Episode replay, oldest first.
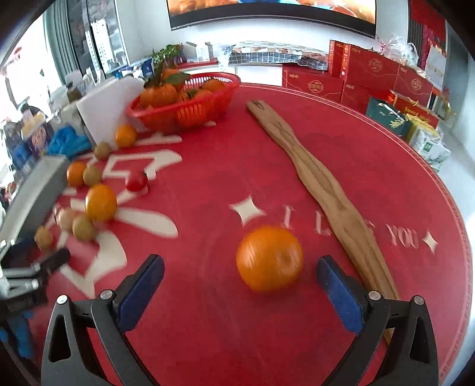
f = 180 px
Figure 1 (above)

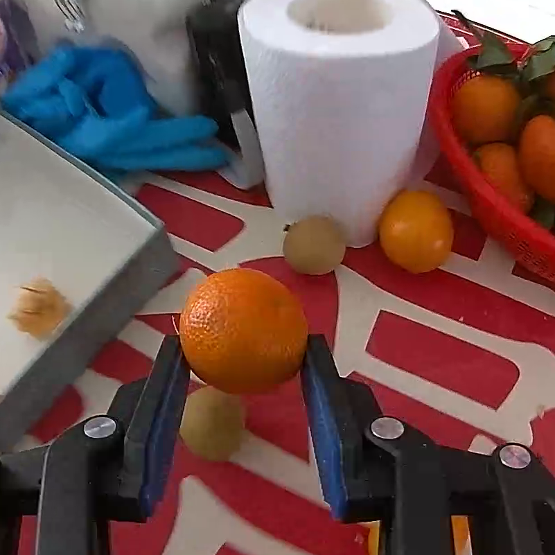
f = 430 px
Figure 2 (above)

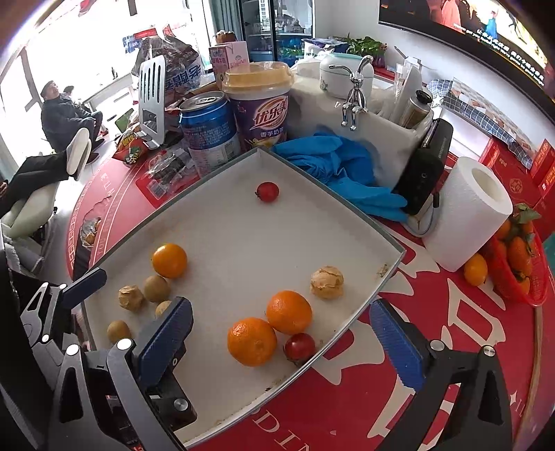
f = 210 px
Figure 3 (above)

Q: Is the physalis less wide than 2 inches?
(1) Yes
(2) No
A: 1
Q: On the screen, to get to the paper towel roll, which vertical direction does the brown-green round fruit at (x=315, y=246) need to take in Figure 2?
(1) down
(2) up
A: 2
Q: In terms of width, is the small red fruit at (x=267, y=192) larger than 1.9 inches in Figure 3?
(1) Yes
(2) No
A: 2
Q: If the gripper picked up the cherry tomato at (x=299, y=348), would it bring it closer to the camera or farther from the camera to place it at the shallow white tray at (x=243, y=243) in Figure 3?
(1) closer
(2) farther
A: 2
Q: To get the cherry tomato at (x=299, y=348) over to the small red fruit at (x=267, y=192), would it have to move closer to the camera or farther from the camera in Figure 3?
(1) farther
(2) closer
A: 1
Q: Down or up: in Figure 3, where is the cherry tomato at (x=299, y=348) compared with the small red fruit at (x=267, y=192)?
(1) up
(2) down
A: 2
